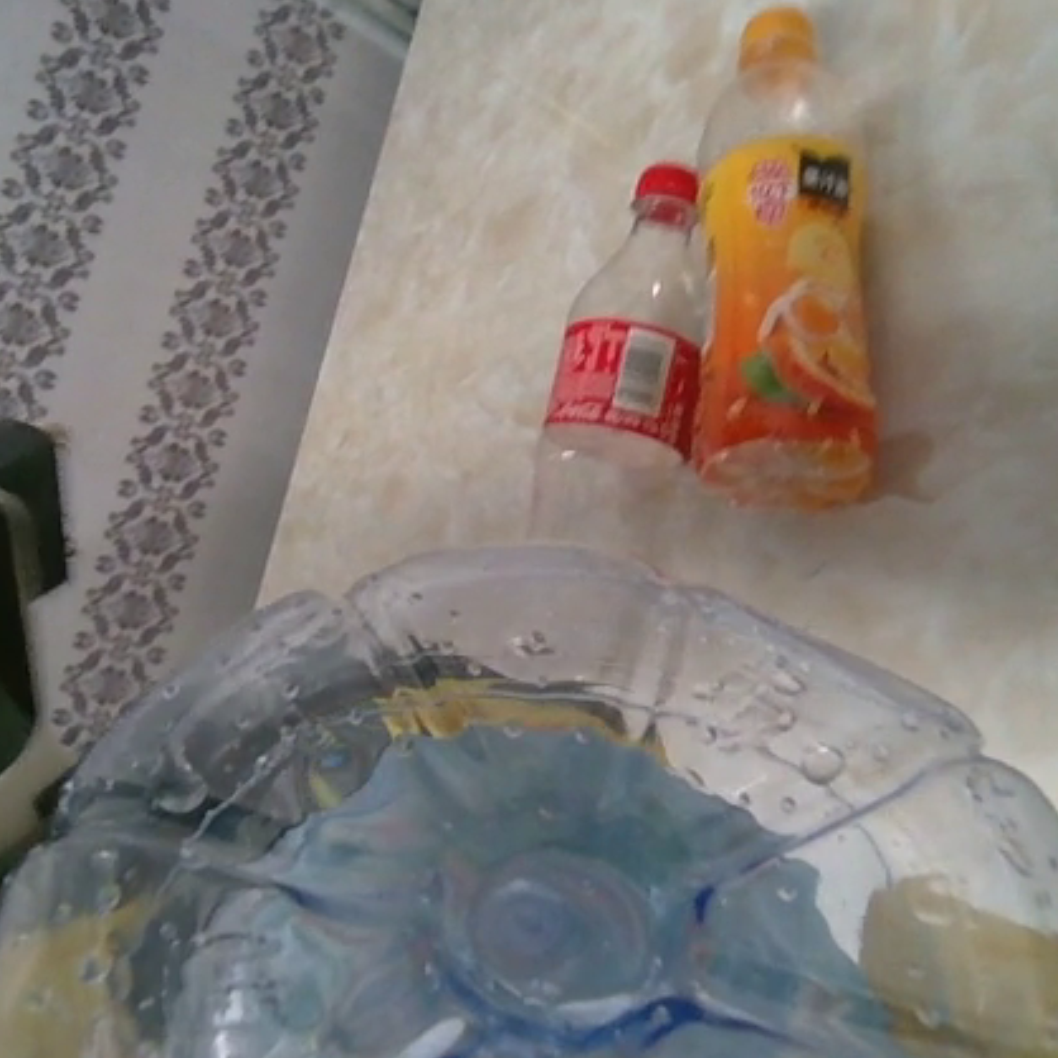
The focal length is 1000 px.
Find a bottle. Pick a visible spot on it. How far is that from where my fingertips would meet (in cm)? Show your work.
Where the fingertips would meet: at (531, 951), depth ≈ 9.3 cm
Bottle: at (785, 398), depth ≈ 32.7 cm
Ahead = object depth - fingertip depth = 32.7 - 9.3 = 23.4 cm
Right of the fingertips ≈ 8.5 cm
Down from the fingertips ≈ -9.3 cm
Straight-line distance = sqrt(ahead^2 + right^2 + down^2) = sqrt(23.4^2 + 8.5^2 + (-9.3)^2) = 26.6 cm
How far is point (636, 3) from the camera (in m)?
0.557
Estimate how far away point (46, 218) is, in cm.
70.8
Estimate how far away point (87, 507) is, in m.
0.739
